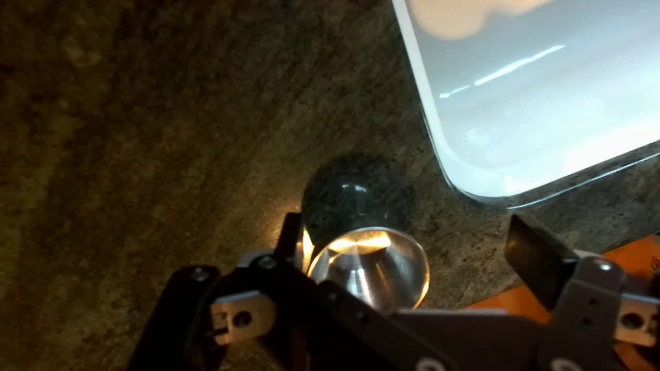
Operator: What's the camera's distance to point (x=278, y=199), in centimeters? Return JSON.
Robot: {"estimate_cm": 30.6}
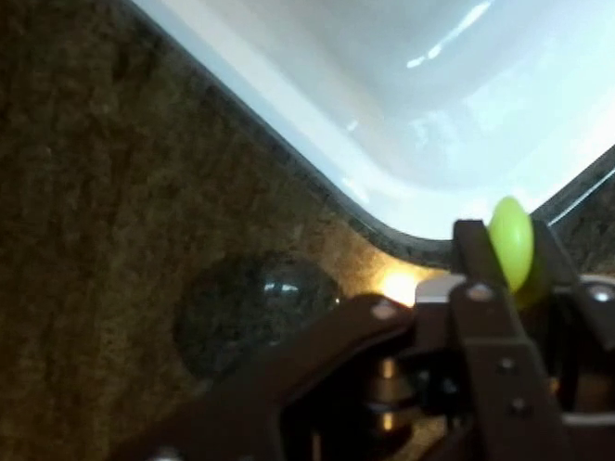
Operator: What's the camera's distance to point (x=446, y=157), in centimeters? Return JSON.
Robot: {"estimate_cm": 41.0}
